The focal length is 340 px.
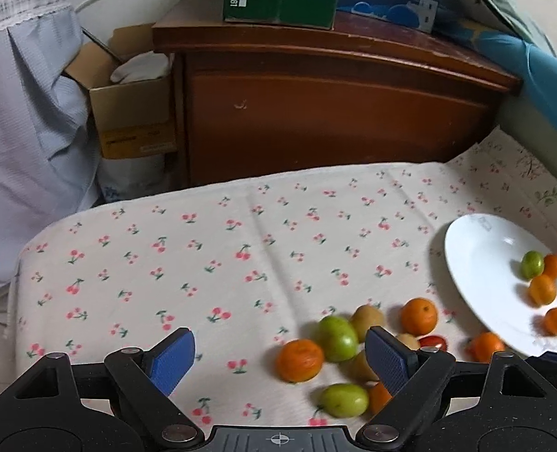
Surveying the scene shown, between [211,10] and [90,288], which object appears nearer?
[90,288]

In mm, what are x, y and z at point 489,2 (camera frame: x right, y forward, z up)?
(335, 390, 370)

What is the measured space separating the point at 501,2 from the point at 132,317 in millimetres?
663

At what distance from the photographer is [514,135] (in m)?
0.420

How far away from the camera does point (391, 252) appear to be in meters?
0.330

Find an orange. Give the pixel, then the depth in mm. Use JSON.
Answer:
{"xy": [300, 360], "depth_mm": 215}

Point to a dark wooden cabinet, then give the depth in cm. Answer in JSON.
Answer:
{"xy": [326, 107], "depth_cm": 40.0}

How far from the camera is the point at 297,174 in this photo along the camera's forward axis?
15.62 inches

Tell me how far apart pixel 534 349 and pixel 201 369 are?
0.291m

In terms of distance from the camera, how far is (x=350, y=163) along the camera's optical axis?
46.8 cm

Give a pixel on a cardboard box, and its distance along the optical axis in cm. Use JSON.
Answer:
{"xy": [127, 112], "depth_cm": 47.2}

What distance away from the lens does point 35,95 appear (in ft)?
1.210

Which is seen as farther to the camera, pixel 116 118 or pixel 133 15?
pixel 133 15

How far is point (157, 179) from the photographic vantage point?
56.8 centimetres

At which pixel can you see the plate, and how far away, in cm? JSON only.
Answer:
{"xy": [478, 264], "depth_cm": 32.6}

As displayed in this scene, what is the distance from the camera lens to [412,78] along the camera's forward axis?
384 millimetres

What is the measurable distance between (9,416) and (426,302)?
0.278 meters

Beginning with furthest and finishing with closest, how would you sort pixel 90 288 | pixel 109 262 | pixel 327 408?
pixel 109 262, pixel 90 288, pixel 327 408

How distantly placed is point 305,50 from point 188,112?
150 mm

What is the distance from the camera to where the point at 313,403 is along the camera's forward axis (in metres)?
0.213

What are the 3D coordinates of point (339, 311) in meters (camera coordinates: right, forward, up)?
(0.050, 0.273, -0.070)
